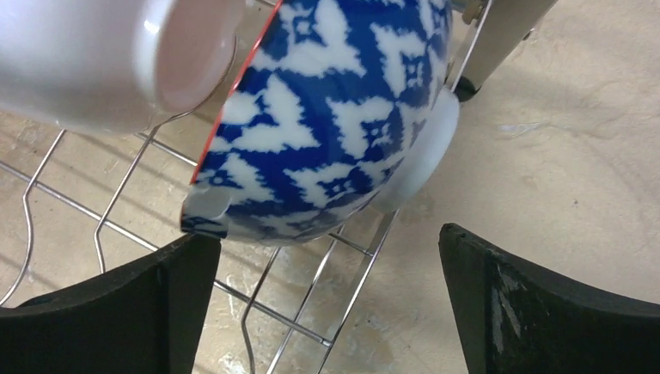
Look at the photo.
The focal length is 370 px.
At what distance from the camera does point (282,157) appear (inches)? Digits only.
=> 3.2
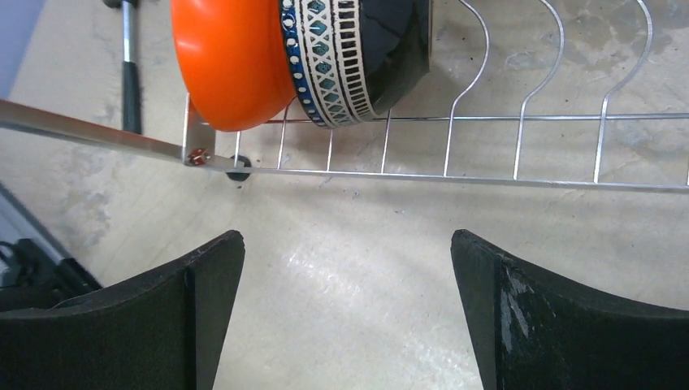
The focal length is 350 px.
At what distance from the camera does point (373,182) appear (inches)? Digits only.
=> 10.8
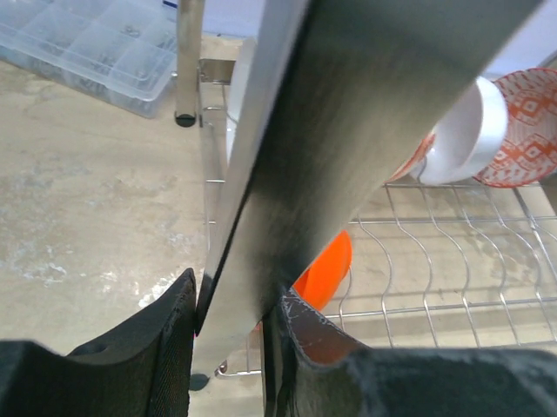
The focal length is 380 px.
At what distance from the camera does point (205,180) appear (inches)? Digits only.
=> 14.8
